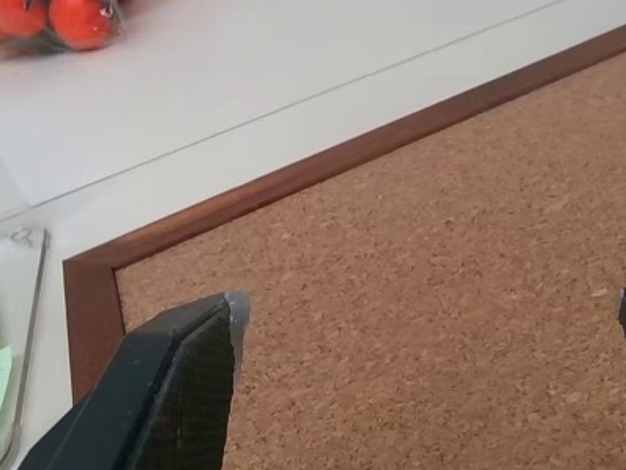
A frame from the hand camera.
closer: the point at [566, 410] or the point at [547, 197]:
The point at [566, 410]
camera-to-point at [43, 382] distance:
22.1 cm
the point at [472, 163] camera range:
22.8 cm
